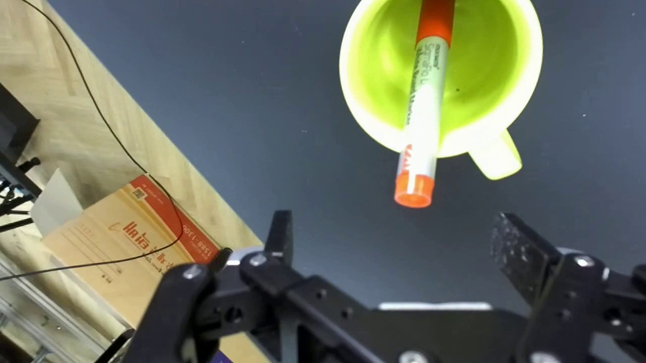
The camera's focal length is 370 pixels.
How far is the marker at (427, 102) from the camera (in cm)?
17.9
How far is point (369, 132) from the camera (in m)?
0.188
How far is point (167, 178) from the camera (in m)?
1.366
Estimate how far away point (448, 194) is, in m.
0.293
